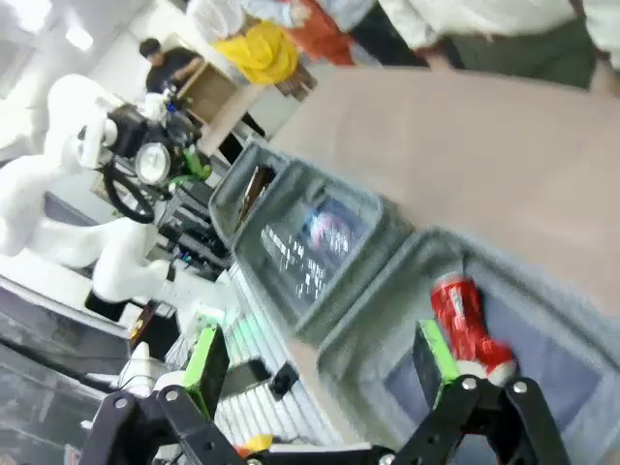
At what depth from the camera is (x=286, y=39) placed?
7.326 ft

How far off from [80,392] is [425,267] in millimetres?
3422

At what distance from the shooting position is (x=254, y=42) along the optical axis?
2.148 m

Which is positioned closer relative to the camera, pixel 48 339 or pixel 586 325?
pixel 586 325

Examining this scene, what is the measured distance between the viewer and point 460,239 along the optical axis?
33.5 cm

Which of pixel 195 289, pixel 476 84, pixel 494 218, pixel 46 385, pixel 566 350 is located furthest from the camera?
pixel 46 385

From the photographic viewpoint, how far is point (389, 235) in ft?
1.390

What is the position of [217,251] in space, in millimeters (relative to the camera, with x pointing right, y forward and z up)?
(-680, 2511, -88)

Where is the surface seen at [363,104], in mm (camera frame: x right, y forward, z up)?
(124, 778, 316)

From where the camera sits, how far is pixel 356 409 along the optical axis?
347 mm

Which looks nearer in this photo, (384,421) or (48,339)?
(384,421)

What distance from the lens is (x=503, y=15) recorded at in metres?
0.398

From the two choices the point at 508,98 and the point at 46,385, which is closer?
the point at 508,98

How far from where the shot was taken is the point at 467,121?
51.4 centimetres

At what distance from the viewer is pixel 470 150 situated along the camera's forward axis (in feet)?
1.582

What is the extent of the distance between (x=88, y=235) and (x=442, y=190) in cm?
80.8

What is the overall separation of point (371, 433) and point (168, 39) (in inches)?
208.90

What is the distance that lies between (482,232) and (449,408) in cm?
36.6

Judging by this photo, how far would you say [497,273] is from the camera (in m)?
0.345

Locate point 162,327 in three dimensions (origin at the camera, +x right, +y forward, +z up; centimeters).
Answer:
(-106.7, 233.0, -63.7)

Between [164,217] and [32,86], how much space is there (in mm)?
2366

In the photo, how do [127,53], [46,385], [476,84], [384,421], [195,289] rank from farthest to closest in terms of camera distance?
[127,53], [46,385], [195,289], [476,84], [384,421]

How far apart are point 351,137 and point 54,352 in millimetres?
3298
